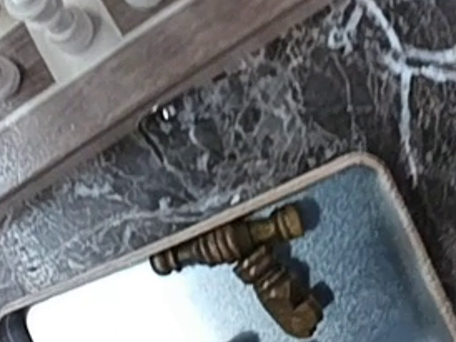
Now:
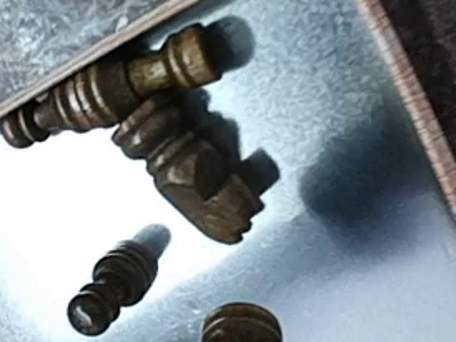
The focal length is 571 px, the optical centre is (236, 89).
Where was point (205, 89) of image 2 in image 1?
[290, 242]
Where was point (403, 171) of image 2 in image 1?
[409, 294]
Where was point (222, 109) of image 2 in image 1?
[299, 255]
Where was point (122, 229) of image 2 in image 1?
[219, 338]
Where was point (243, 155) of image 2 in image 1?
[311, 284]
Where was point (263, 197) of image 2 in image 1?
[323, 311]
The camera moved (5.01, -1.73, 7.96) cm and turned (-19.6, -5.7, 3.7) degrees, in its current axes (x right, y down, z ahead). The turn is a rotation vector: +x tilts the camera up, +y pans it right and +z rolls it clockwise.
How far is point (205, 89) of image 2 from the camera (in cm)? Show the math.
In image 1: (290, 242)
Lens distortion: small
Without the rotation = (290, 242) rotated by (19.6, 5.7, -3.7) degrees = (349, 38)
Parallax in x = 349 − 205 = 144 px
Pixels from centre = 349 − 236 = 113 px
Depth = (focal length × move right − pixels from centre × move ahead) / parallax = (571 × 5.01 − 113 × 7.96) / 144 = (2860.71 − 899.48) / 144 = 1961.23 / 144 = 13.6 cm
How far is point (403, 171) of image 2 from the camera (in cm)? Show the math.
In image 1: (409, 294)
Lens distortion: too large to triangulate
Depth ≈ 13.0 cm
